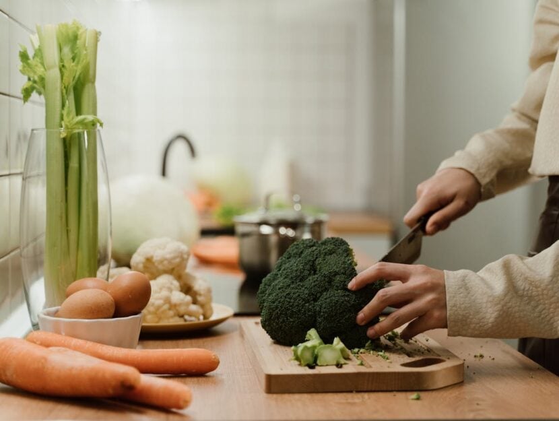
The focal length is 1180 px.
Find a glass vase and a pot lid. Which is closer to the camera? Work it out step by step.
Glass vase: pixel (62, 215), depth: about 152.8 cm
Pot lid: pixel (282, 215), depth: about 216.5 cm
Compare the depths: 152.8 < 216.5
Closer to the camera: glass vase
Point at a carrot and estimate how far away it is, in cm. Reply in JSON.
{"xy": [136, 356], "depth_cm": 137.5}
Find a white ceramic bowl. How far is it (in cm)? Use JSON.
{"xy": [94, 329], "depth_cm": 139.8}
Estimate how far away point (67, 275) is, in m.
1.527
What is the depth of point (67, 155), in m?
1.542
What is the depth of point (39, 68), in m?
1.530
